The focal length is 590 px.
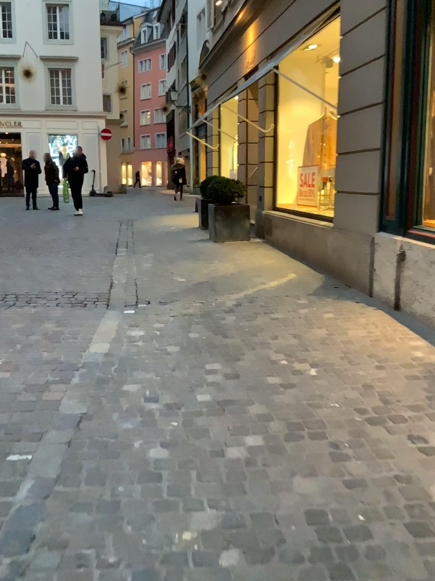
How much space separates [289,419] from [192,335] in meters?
1.52

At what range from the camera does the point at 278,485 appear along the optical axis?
7.68 feet

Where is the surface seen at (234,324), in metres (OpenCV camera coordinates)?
(0.13, 0.26, 4.59)

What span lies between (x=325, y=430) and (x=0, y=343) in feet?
7.67

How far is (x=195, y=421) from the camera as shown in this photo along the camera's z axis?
114 inches

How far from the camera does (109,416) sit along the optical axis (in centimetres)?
295

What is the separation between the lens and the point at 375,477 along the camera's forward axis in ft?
7.88

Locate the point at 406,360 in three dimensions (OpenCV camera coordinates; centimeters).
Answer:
(118, 44, 373)

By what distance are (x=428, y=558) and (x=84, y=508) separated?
118 centimetres

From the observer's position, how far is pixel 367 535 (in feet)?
6.67

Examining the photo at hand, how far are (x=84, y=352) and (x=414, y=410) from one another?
2084mm

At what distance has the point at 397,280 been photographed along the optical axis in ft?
16.0

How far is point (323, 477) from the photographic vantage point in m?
2.41

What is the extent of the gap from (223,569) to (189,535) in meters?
0.19

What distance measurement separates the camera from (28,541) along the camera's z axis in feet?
6.54

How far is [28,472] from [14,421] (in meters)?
0.50

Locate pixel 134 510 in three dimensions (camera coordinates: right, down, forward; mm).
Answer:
(-300, 791, 2166)

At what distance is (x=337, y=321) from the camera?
4.64 metres
